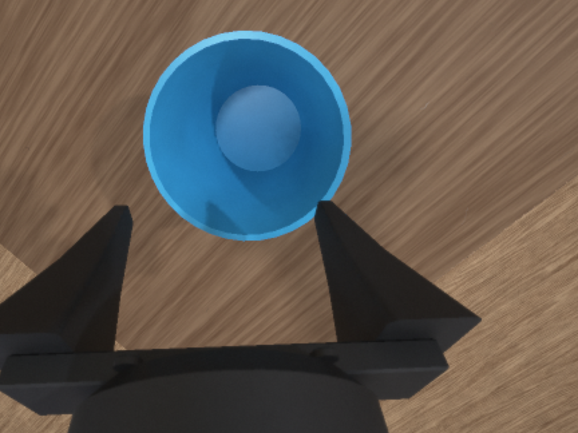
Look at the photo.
The depth of the cup at [246, 135] is 0.212 metres.
Measured from the camera, the farther of the surface at [246, 195] and the surface at [339, 108] is the surface at [246, 195].
Checking the surface at [440, 223] against the surface at [463, 271], the one with less depth is the surface at [440, 223].
The surface at [567, 7] and the cup at [246, 135] sit about 0.194 metres from each other.
The depth of the surface at [277, 139] is 0.214 metres.
A straight line from the surface at [246, 195] to the surface at [26, 7] would be 0.205 metres long.
Relative to the camera, the surface at [26, 7] sits at a depth of 0.180 metres.
The surface at [567, 7] is at a depth of 0.198 metres.
